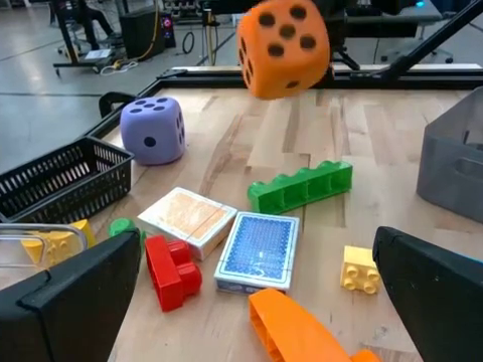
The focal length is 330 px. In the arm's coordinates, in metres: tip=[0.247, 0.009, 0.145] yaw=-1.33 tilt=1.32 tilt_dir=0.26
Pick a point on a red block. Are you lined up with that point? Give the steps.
Red block: at (177, 278)
Where the gripper would land if lowered straight down: below the image
Offset right in the image ~ -0.065 m
Offset up in the image ~ 0.099 m
Image right, in the arm's axes = (cos(yaw), sin(yaw)) = (cos(-1.33), sin(-1.33)) = (0.238, -0.971)
Image up, in the arm's axes = (-sin(yaw), cos(yaw)) = (0.971, 0.238)
Move = offset right * image right + offset up * image up = -0.065 * (0.238, -0.971) + 0.099 * (0.971, 0.238) = (0.081, 0.087) m
Target = tip + move = (0.247, 0.009) + (0.081, 0.087) = (0.328, 0.096) m
Length of the move = sqrt(0.081**2 + 0.087**2) = 0.119 m
Lined up (within 0.02 m)? 0.119 >= 0.02, so no
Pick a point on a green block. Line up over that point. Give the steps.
Green block: at (278, 196)
Where the gripper would land if lowered straight down: below the image
Offset right in the image ~ 0.031 m
Offset up in the image ~ 0.214 m
Image right, in the arm's axes = (cos(yaw), sin(yaw)) = (cos(-1.33), sin(-1.33)) = (0.238, -0.971)
Image up, in the arm's axes = (-sin(yaw), cos(yaw)) = (0.971, 0.238)
Move = offset right * image right + offset up * image up = 0.031 * (0.238, -0.971) + 0.214 * (0.971, 0.238) = (0.215, 0.021) m
Target = tip + move = (0.247, 0.009) + (0.215, 0.021) = (0.462, 0.030) m
Length of the move = sqrt(0.215**2 + 0.021**2) = 0.216 m
Lined up already (within 0.02 m)? 0.216 >= 0.02, so no
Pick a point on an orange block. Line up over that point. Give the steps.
Orange block: at (295, 337)
Where the gripper would land if lowered straight down: below the image
Offset right in the image ~ 0.023 m
Offset up in the image ~ 0.042 m
Image right, in the arm's axes = (cos(yaw), sin(yaw)) = (cos(-1.33), sin(-1.33)) = (0.238, -0.971)
Image up, in the arm's axes = (-sin(yaw), cos(yaw)) = (0.971, 0.238)
Move = offset right * image right + offset up * image up = 0.023 * (0.238, -0.971) + 0.042 * (0.971, 0.238) = (0.046, -0.012) m
Target = tip + move = (0.247, 0.009) + (0.046, -0.012) = (0.293, -0.003) m
Length of the move = sqrt(0.046**2 + (-0.012)**2) = 0.048 m
Lined up already (within 0.02 m)? 0.048 >= 0.02, so no
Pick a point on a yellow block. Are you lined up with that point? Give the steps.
Yellow block: at (360, 275)
Where the gripper would land if lowered straight down: below the image
Offset right in the image ~ 0.085 m
Offset up in the image ~ 0.101 m
Image right, in the arm's axes = (cos(yaw), sin(yaw)) = (cos(-1.33), sin(-1.33)) = (0.238, -0.971)
Image up, in the arm's axes = (-sin(yaw), cos(yaw)) = (0.971, 0.238)
Move = offset right * image right + offset up * image up = 0.085 * (0.238, -0.971) + 0.101 * (0.971, 0.238) = (0.118, -0.058) m
Target = tip + move = (0.247, 0.009) + (0.118, -0.058) = (0.365, -0.049) m
Length of the move = sqrt(0.118**2 + (-0.058)**2) = 0.131 m
Lined up (within 0.02 m)? 0.131 >= 0.02, so no
